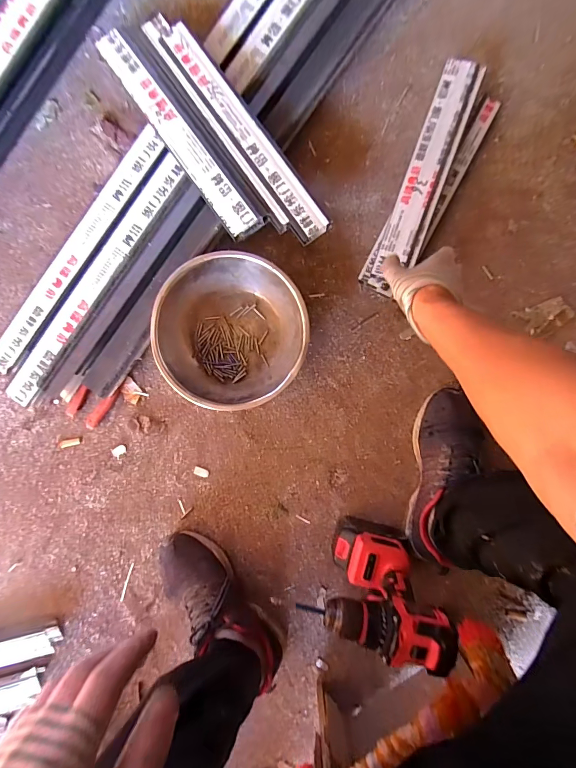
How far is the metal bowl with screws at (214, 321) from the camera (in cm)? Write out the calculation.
Opposite edges: (230, 250), (230, 411)
Actual size ≈ 26.2 cm
Size in pixels = 411 − 250 = 161 px
Focal length ≈ 360 px
Distance from the camera = focal length × actual size ÷ size in pixels = 360 × 26.2 ÷ 161 = 58.6 cm
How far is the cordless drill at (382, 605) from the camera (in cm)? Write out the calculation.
Opposite edges: (340, 519), (446, 676)
Actual size ≈ 26.5 cm
Size in pixels = √((446 − 340)² + (676 − 519)²) = 189 px
Distance from the camera = focal length × actual size ÷ size in pixels = 360 × 26.5 ÷ 189 = 50.5 cm
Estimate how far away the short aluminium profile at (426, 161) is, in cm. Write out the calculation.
Opposite edges: (467, 59), (383, 293)
Actual size ≈ 39.0 cm
Size in pixels = √((467 − 383)² + (293 − 59)²) = 249 px
Distance from the camera = focal length × actual size ÷ size in pixels = 360 × 39.0 ÷ 249 = 56.4 cm
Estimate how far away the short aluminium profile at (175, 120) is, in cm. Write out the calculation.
Opposite edges: (110, 29), (255, 231)
Actual size ≈ 37.6 cm
Size in pixels = √((255 − 110)² + (231 − 29)²) = 249 px
Distance from the camera = focal length × actual size ÷ size in pixels = 360 × 37.6 ÷ 249 = 54.4 cm
